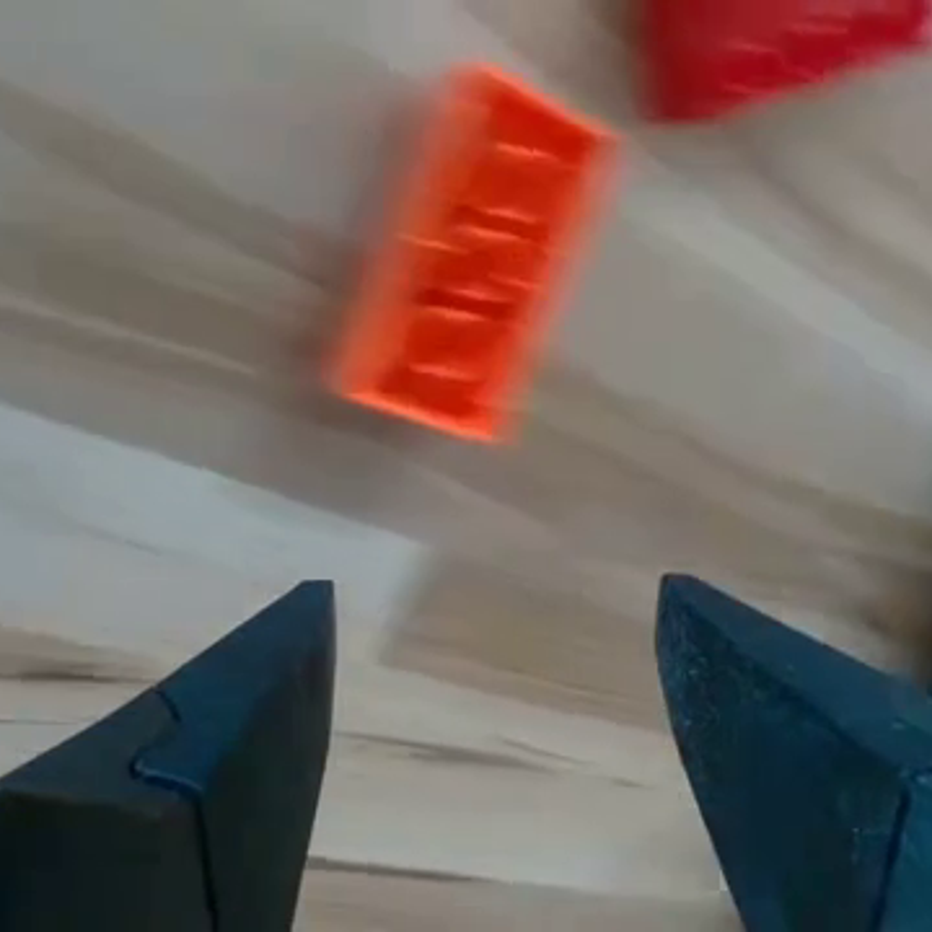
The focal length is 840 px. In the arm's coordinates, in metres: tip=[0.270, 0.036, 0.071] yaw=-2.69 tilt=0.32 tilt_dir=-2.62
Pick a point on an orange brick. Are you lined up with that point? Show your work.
Orange brick: pixel (472, 252)
Going straight down, the gripper lands at: (350, 432)
Error right in the picture ≈ 0.021 m
Error up in the picture ≈ 0.040 m
Picture right, in the arm's axes = (cos(yaw), sin(yaw)) = (cos(-2.69), sin(-2.69)) = (-0.900, -0.436)
Picture up, in the arm's axes = (-sin(yaw), cos(yaw)) = (0.436, -0.900)
Move = error right · picture right + error up · picture up = 0.021 · (-0.900, -0.436) + 0.040 · (0.436, -0.900) = (-0.001, -0.045) m
Goal = tip + move = (0.270, 0.036) + (-0.001, -0.045) = (0.269, -0.009) m
Distance to move = √((-0.001)² + (-0.045)²) = 0.045 m
Lined up (within 0.02 m)? 0.045 ≥ 0.02, so no
